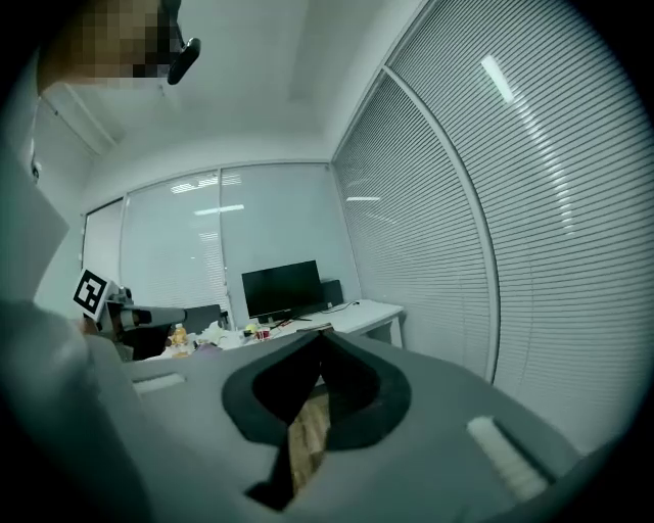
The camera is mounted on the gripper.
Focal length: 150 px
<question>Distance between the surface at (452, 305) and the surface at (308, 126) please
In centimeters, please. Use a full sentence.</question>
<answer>The actual distance between the surface at (452, 305) and the surface at (308, 126) is close to 234.9 cm.</answer>
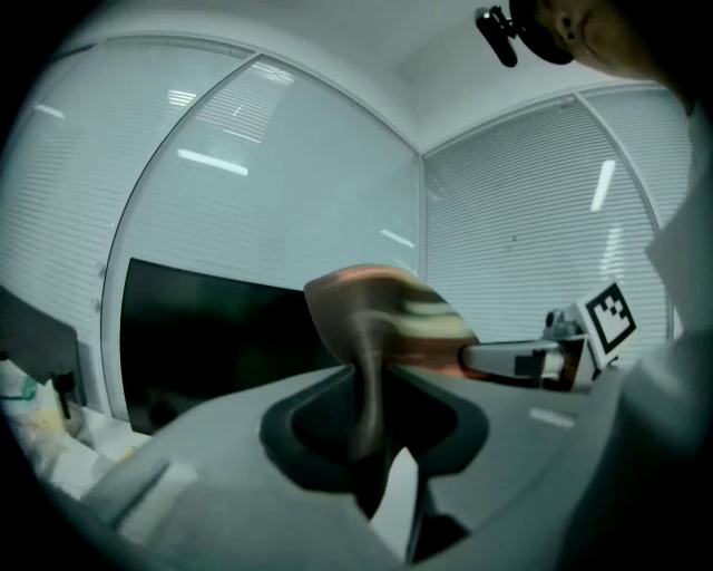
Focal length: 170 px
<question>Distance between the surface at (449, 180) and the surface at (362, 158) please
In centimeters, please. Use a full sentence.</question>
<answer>The actual distance between the surface at (449, 180) and the surface at (362, 158) is close to 53.3 cm.</answer>
